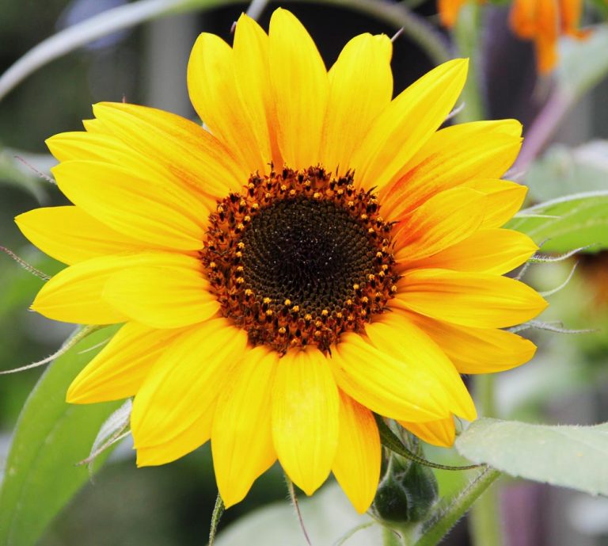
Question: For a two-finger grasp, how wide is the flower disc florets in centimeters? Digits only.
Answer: 5.1

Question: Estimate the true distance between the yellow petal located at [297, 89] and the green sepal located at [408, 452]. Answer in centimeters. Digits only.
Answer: 10.0

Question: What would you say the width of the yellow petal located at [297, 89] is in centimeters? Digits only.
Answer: 1.4

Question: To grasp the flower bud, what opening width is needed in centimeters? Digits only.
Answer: 1.7

